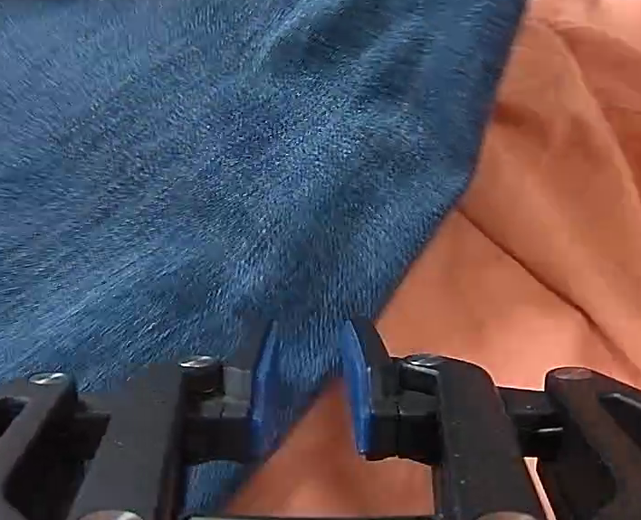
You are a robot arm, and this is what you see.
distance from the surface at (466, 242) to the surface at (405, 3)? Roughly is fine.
0.08 metres
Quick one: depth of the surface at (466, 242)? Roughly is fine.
0.21 metres
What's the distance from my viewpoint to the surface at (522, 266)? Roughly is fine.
0.20 metres
